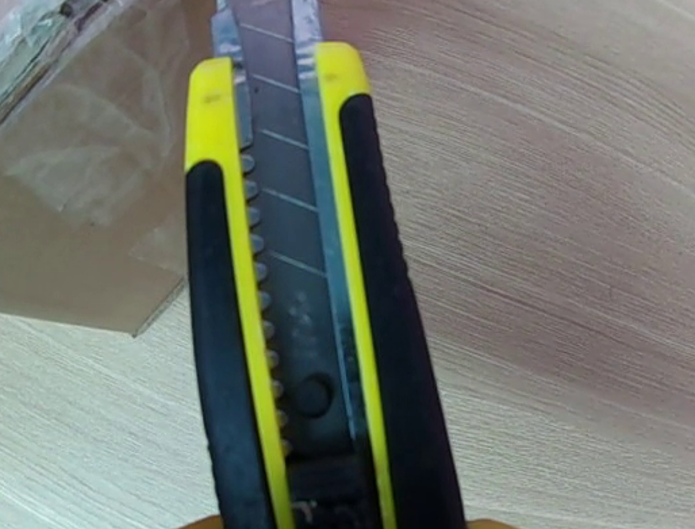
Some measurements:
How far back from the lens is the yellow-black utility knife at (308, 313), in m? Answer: Around 0.079 metres.
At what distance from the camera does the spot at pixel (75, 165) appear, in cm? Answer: 11.4 centimetres from the camera.
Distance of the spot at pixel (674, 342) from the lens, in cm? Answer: 25.1 centimetres, roughly.
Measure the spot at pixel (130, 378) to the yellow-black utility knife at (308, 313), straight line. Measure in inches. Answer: About 7.5 inches, straight-line.
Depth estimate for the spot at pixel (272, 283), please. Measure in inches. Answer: It's about 3.1 inches away.
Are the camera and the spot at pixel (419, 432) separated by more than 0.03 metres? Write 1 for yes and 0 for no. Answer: 1
